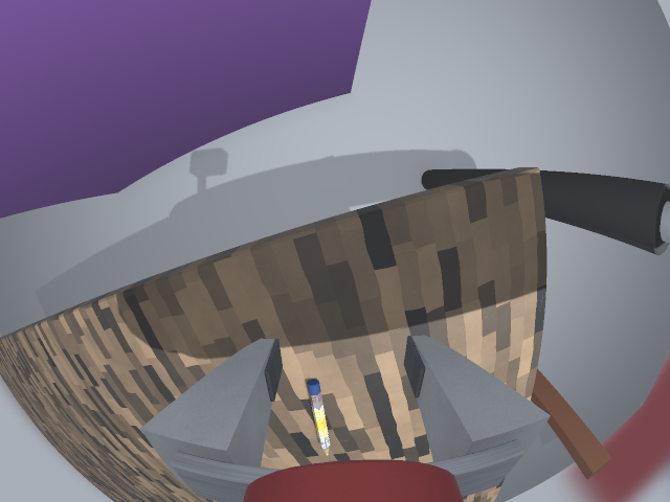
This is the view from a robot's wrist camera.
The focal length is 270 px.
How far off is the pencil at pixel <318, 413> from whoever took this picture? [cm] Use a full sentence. The depth of the pencil at pixel <318, 413> is 20.3 cm.
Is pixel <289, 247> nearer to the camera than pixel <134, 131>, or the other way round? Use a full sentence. Between pixel <134, 131> and pixel <289, 247>, the one closer to the camera is pixel <289, 247>.
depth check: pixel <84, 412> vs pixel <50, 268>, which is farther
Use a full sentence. For pixel <84, 412> versus pixel <50, 268>, the deeper object is pixel <50, 268>.
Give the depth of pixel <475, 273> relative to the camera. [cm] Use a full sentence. Pixel <475, 273> is at a depth of 17.9 cm.
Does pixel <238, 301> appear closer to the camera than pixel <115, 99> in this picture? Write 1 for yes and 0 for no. 1
